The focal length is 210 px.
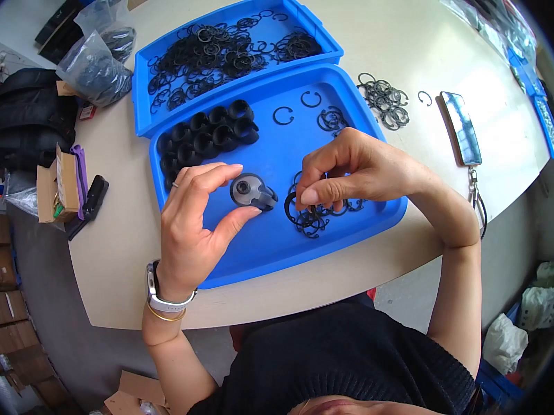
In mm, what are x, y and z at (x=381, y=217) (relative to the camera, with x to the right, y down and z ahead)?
(166, 17, 306)

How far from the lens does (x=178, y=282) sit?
0.18 metres

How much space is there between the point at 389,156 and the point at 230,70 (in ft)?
1.16

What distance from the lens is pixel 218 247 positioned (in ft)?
0.63

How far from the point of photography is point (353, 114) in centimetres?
31.8

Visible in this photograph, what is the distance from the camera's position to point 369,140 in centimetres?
16.3

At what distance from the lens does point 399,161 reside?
16.0 cm

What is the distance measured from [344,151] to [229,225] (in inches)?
4.88

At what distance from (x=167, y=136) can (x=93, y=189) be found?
0.26 meters

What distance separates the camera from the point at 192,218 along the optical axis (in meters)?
0.16

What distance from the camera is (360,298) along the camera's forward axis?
42.7 centimetres

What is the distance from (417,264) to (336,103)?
12.47 inches

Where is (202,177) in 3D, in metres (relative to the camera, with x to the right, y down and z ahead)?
(-0.059, -0.024, 0.159)

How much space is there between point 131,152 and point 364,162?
0.45m

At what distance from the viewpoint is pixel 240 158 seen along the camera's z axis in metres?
0.35

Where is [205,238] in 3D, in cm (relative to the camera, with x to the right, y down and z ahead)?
(-6.6, 2.9, 18.7)

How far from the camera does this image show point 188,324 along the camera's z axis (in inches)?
13.15

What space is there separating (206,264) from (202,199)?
6.6cm
